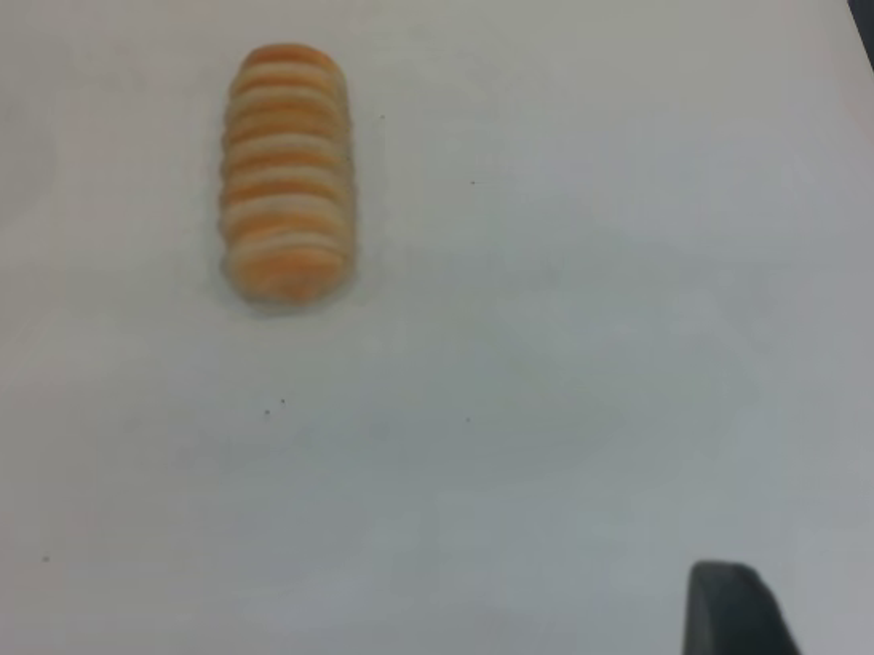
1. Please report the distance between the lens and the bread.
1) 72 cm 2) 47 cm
2)
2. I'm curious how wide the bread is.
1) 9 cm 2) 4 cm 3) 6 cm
3)
